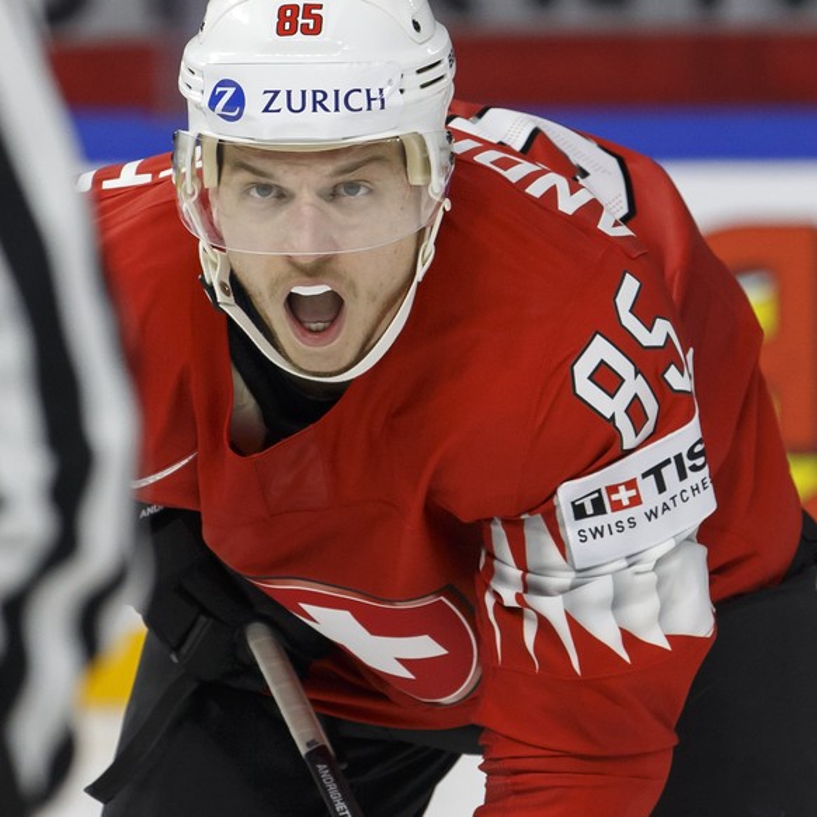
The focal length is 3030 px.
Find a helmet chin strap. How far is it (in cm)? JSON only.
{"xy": [270, 351], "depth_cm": 271.1}
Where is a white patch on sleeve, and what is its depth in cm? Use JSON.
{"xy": [638, 500], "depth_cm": 265.9}
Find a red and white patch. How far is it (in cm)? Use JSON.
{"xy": [393, 636], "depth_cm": 288.7}
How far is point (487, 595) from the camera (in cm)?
275.6
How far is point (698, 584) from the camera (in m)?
2.716
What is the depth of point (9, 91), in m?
1.864
